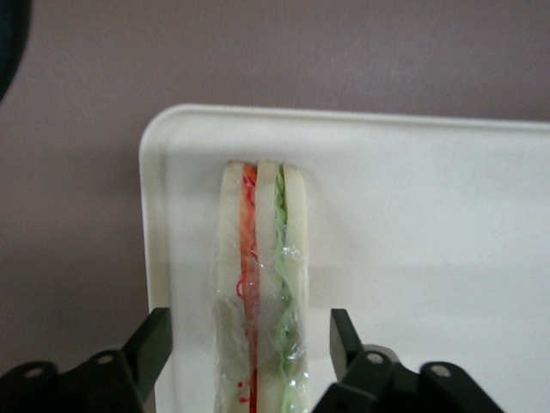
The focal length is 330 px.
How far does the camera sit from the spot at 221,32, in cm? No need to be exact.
20 cm

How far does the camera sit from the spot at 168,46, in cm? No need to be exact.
20 cm

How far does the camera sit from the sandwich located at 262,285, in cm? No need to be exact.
16 cm

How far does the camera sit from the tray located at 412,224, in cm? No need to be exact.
22 cm

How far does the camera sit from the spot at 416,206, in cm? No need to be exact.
21 cm

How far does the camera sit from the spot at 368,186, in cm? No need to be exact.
21 cm

